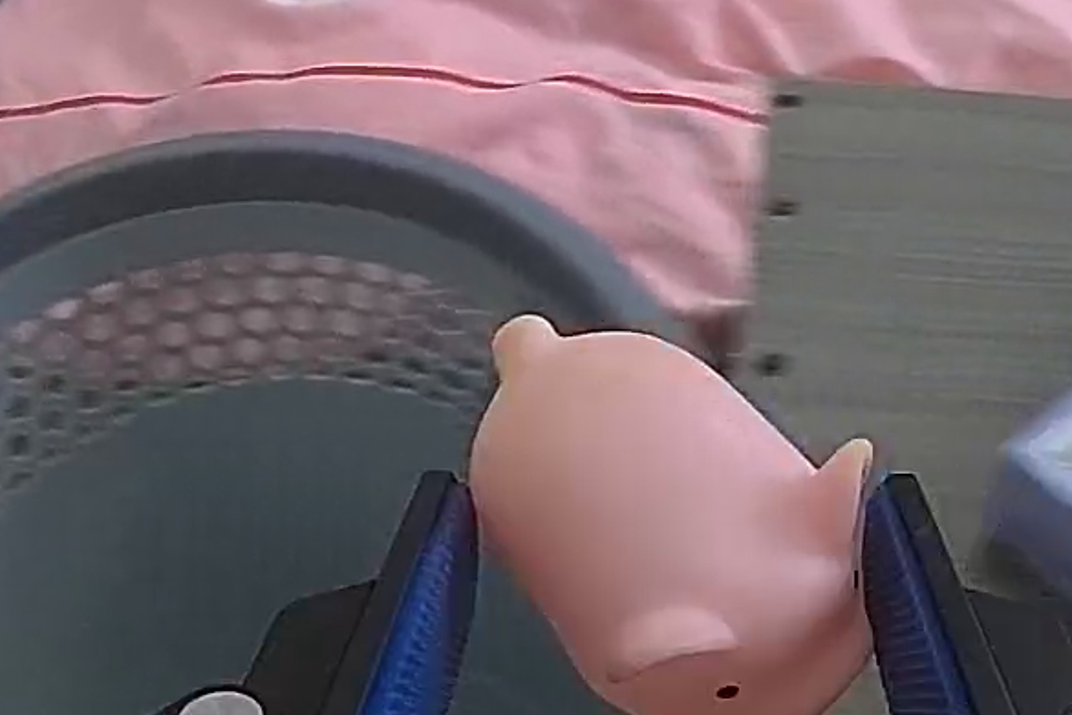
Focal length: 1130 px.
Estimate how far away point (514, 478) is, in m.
0.108
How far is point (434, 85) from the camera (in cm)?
48.1
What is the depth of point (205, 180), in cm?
30.3
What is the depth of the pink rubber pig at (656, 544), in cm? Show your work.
Real size ≈ 3.2 cm
Opposite edges: (587, 681), (736, 389)
Size in the image = sqrt((736 - 587)^2 + (681 - 389)^2) = 328 px
Distance from the camera = focal length * real size / size in the image = 1130 * 3.2 / 328 = 11.0 cm
